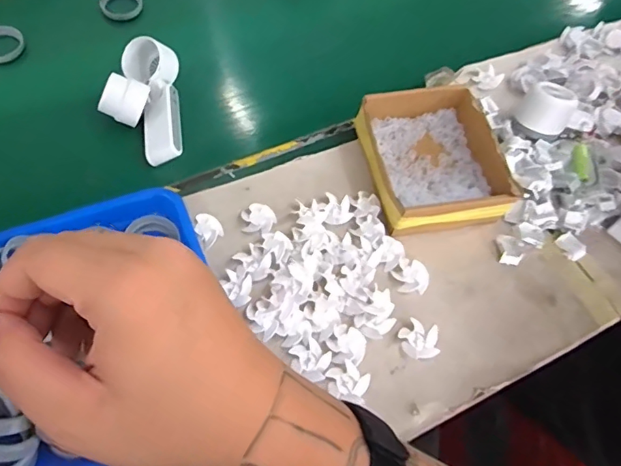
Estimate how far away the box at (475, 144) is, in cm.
58.8
